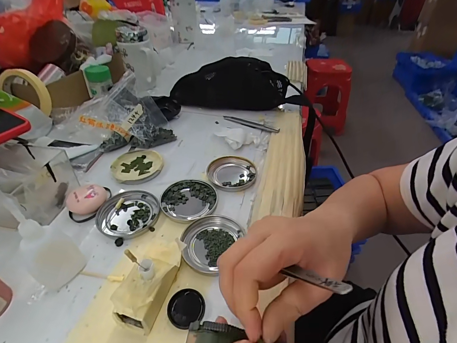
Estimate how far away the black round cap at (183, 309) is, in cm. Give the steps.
Opposite edges: (185, 288), (185, 329)
Real span: about 4.1 cm
Span in pixels = 329 - 288 = 41 px
Focal length: about 250 px
Distance = focal length * real span / span in pixels = 250 * 4.1 / 41 = 25.0 cm
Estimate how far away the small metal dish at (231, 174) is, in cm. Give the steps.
Opposite edges: (206, 173), (257, 173)
Real span: about 8.2 cm
Span in pixels = 257 - 206 = 51 px
Distance = focal length * real span / span in pixels = 250 * 8.2 / 51 = 40.2 cm
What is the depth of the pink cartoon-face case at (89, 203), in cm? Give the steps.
Opposite edges: (67, 196), (111, 196)
Real span: about 6.0 cm
Span in pixels = 111 - 67 = 44 px
Distance = focal length * real span / span in pixels = 250 * 6.0 / 44 = 34.1 cm
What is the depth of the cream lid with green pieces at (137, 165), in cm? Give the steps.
Opposite edges: (112, 175), (162, 158)
Real span: about 8.8 cm
Span in pixels = sqrt((162 - 112)^2 + (175 - 158)^2) = 53 px
Distance = focal length * real span / span in pixels = 250 * 8.8 / 53 = 41.5 cm
